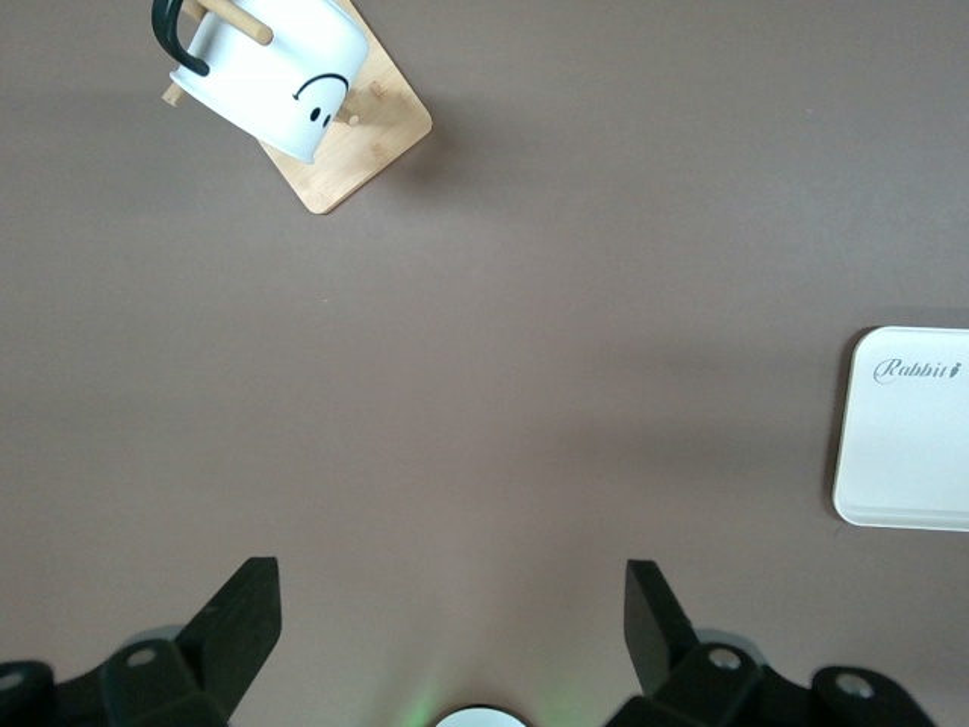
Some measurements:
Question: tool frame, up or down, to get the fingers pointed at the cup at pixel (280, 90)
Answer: up

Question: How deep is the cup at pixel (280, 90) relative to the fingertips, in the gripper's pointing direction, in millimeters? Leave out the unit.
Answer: 193

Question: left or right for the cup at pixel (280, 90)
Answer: left

